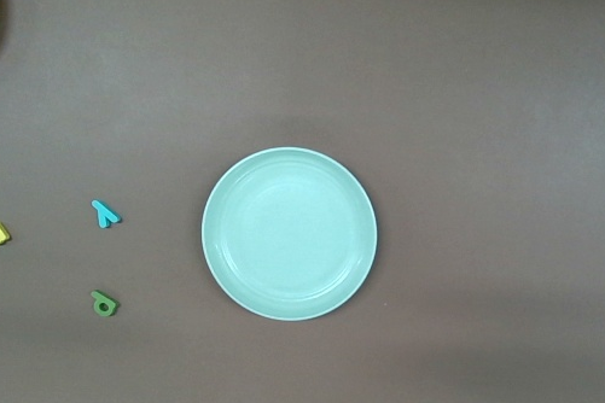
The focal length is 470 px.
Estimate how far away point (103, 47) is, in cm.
51.3
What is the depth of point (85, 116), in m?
0.528
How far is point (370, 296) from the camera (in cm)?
57.2
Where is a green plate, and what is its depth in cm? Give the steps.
Pixel: (288, 234)
Endpoints: (201, 234), (377, 234)
Apparent size = 377 - 201 = 176 px
True size ≈ 20.1 cm
Depth = focal length · true size / apparent size = 470 · 20.1 / 176 = 53.7 cm
